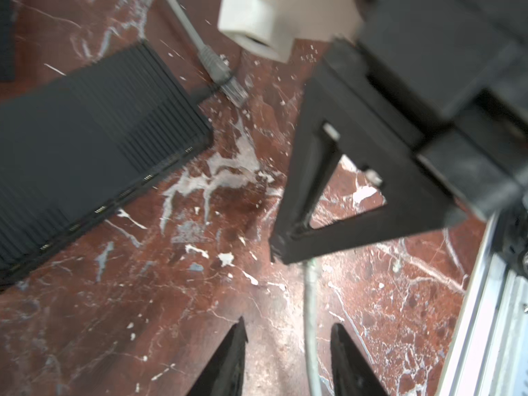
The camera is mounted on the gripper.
the black ribbed switch box near (67, 153) depth value: 12.1 centimeters
the black ribbed switch box near (67, 153) lateral side: Left
Aim at the black ribbed switch box near (67, 153) image vertical direction: Up
